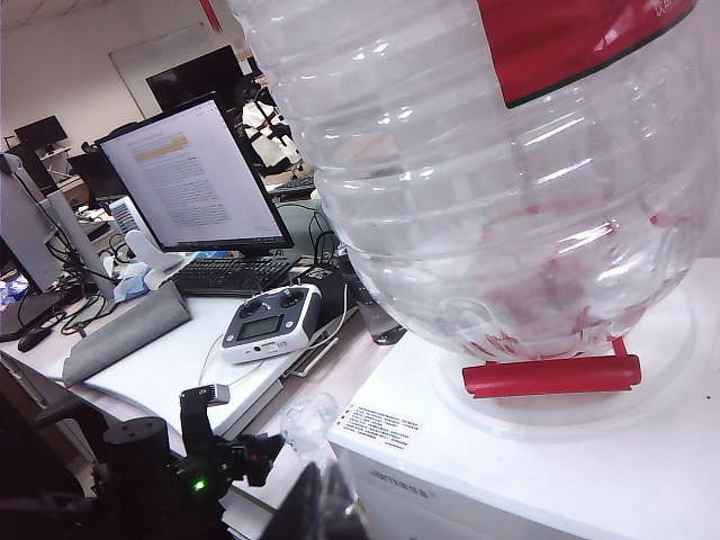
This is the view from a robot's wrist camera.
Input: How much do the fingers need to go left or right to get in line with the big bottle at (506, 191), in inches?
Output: 2.9in right
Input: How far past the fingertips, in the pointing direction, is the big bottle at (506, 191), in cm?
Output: ~16.9cm
